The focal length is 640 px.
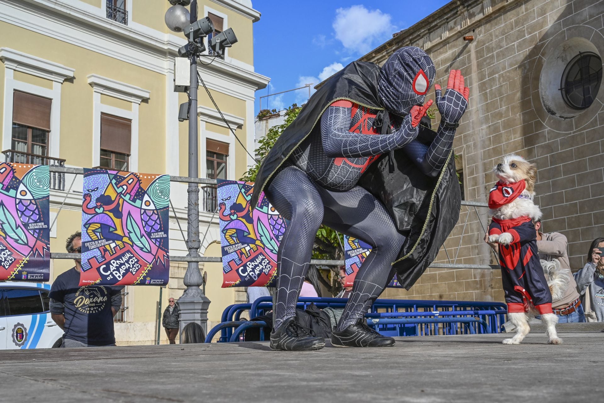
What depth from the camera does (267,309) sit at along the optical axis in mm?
6562

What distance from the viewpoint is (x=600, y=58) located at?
43.4 feet

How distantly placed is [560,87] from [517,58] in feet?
4.60

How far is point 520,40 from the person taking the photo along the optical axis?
14883 millimetres

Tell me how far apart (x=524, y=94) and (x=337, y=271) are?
792cm

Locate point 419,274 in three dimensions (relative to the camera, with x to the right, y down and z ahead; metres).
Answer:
(0.72, 0.44, 3.93)

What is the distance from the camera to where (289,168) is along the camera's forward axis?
3682 mm

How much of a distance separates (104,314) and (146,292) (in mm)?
14271

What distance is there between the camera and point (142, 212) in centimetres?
615

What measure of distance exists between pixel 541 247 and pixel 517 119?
859cm

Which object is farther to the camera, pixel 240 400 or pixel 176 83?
pixel 176 83

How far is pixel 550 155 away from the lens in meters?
14.0

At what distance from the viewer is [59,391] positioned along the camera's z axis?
141cm

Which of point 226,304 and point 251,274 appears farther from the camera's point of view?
point 226,304

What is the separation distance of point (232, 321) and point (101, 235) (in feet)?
4.76

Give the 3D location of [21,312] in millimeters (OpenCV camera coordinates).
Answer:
(-4319, 1703, 9883)

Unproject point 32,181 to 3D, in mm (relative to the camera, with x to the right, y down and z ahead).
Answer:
(-2395, -175, 5699)

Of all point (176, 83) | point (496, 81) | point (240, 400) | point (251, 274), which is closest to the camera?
point (240, 400)

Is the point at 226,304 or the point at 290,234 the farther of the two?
the point at 226,304

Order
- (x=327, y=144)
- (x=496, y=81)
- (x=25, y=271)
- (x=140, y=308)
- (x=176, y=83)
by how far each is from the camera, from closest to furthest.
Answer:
(x=327, y=144), (x=25, y=271), (x=176, y=83), (x=496, y=81), (x=140, y=308)

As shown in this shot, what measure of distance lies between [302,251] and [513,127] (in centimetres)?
1279

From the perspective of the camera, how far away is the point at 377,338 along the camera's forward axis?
11.6 feet

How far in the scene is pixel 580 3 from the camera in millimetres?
13352
